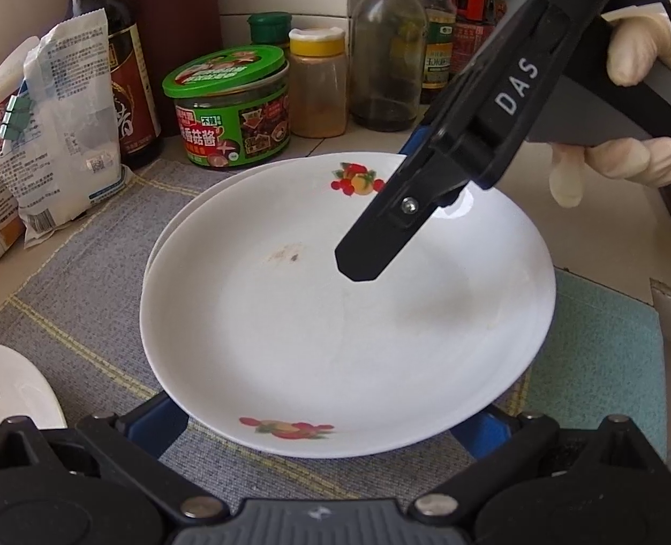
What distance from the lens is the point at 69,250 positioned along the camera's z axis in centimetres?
24.9

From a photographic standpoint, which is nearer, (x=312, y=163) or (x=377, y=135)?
(x=312, y=163)

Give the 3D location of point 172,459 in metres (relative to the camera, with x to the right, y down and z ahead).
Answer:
(-0.073, 0.083, 0.156)

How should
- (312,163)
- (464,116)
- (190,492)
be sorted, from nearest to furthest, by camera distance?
(190,492), (464,116), (312,163)

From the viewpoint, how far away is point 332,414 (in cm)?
13.9

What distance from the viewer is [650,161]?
0.137m

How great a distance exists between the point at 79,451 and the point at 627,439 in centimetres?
13.4

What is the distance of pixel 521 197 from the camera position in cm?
29.7

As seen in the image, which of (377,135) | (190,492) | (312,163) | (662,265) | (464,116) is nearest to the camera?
(190,492)

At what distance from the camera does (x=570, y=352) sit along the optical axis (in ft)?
0.645

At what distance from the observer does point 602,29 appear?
11.8 centimetres

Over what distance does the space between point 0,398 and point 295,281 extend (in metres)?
0.176

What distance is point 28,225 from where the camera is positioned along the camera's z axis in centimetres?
25.3

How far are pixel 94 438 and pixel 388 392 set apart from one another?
108 mm

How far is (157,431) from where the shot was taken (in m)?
0.106

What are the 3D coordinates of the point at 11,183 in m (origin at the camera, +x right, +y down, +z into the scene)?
(-0.238, -0.071, 0.220)

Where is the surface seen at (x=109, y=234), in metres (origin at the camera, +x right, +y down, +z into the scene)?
(-0.165, -0.030, 0.261)

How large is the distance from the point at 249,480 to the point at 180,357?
0.062 m

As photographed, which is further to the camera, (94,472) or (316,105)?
(316,105)

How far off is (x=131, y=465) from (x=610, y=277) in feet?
0.979

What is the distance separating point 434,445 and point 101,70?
325 mm

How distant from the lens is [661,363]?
7.39 inches

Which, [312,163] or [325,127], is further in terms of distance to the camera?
[325,127]
